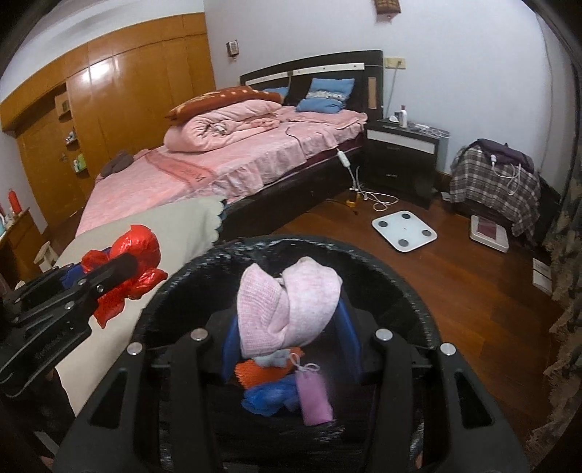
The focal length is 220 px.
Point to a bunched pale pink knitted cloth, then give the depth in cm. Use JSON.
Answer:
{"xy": [287, 306], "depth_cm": 10.0}

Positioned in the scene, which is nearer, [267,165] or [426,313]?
[426,313]

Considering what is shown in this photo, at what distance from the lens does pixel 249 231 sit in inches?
43.55

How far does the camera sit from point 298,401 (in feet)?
0.816

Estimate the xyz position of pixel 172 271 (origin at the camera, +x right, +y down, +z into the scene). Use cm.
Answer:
(-19.6, 5.5, 32.6)

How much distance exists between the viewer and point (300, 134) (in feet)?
3.851

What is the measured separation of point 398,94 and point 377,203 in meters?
0.853

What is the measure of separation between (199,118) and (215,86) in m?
2.614

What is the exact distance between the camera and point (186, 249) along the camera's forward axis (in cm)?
37.5

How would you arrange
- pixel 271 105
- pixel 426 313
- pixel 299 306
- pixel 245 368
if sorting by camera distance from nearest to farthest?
pixel 299 306 < pixel 426 313 < pixel 245 368 < pixel 271 105

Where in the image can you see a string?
(301, 369)

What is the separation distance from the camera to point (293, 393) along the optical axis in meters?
0.258

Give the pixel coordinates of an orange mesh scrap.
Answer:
(255, 371)

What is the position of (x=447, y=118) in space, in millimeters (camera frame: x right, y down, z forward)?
(1041, -805, 1053)

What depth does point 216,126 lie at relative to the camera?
1.103 meters

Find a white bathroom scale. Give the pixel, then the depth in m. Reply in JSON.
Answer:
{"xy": [404, 230], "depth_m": 1.062}

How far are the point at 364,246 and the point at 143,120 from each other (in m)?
3.271

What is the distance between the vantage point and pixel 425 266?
86.5 cm

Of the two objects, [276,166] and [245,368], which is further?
[276,166]

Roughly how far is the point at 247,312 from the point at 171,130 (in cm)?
157.8

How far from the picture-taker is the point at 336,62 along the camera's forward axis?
137.0cm
